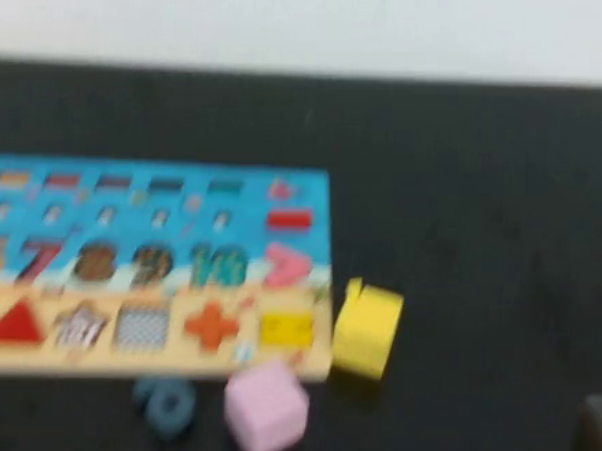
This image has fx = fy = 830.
[request] If the photo were cut along a vertical line running between the cut-out at (142, 323) and the pale pink cube at (267, 402), which piece would hold the pale pink cube at (267, 402), the left or right one? Answer in JSON.
[reply] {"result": "right"}
[request] Wiping the photo from its right edge toward its left edge, which gets reached sooner, the cut-out at (142, 323) or the yellow cube at (367, 321)? Answer in JSON.
[reply] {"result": "the yellow cube"}
[request] Moving the board at (13, 264) away from the photo's centre by pulling: which side is the puller on, left or right? Answer in JSON.
[reply] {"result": "left"}
[request] If someone viewed this photo upside down, would the pale pink cube at (267, 402) look higher than the cut-out at (142, 323) to them? Answer in JSON.
[reply] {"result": "yes"}
